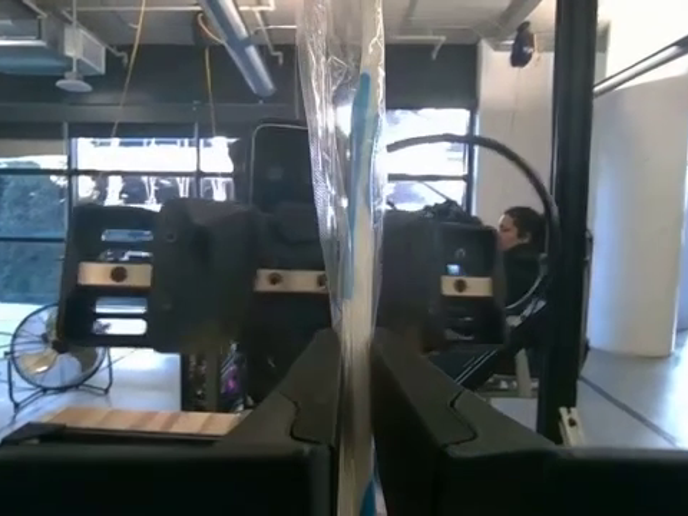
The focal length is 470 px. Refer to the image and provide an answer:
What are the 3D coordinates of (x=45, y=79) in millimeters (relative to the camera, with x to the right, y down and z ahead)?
(-3012, -1798, 4478)

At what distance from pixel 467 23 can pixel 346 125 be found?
4.97 meters

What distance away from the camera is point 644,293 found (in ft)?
13.42

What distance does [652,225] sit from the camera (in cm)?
405.2

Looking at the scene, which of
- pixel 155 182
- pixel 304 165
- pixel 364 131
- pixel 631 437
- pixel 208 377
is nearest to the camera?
pixel 364 131

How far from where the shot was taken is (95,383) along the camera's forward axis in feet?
10.26

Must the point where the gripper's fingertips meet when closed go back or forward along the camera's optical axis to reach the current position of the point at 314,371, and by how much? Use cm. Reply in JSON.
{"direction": "back", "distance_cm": 2.9}

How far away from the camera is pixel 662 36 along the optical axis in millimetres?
3851

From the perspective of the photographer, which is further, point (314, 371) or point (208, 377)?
point (208, 377)

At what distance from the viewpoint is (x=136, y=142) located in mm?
4485

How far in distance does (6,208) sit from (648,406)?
19.108 ft

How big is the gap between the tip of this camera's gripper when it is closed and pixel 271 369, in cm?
9.7

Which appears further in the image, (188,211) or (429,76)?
(429,76)

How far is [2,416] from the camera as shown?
2.63 m

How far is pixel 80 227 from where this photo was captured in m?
0.18

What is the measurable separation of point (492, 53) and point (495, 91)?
354mm

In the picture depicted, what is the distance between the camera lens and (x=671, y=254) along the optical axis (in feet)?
13.12

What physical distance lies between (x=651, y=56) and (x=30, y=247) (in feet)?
19.58

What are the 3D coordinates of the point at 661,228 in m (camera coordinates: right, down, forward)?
(2.656, -0.245, 4.027)

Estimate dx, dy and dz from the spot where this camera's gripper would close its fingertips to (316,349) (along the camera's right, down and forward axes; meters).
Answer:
(-0.009, -0.002, -0.018)

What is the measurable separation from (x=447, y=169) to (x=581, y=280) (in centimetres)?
416.4

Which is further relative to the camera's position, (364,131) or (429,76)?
(429,76)

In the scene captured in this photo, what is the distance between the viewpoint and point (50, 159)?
4.52 meters

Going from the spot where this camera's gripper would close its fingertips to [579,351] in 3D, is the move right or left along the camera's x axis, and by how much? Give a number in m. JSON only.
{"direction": "right", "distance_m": 0.286}

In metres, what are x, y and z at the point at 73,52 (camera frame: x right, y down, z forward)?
(-2.479, -1.886, 4.095)

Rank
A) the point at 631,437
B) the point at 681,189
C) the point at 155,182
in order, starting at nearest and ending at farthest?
the point at 631,437 < the point at 681,189 < the point at 155,182

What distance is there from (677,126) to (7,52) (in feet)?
19.53
